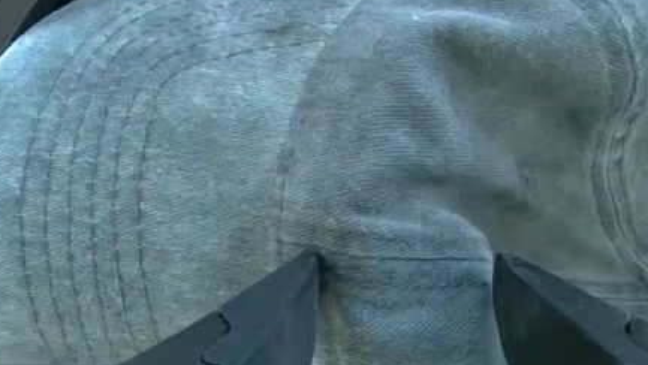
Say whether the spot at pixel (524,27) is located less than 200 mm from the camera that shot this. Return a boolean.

True

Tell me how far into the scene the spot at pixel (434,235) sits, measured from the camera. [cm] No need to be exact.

About 11 cm from the camera.

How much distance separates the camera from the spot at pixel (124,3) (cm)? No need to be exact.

About 14 cm from the camera.

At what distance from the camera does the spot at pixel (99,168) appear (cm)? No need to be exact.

Roughly 13 cm.

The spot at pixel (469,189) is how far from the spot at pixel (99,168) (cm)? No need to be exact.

Around 9 cm, point to point.

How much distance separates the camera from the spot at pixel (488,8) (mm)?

Looks like 115 mm.

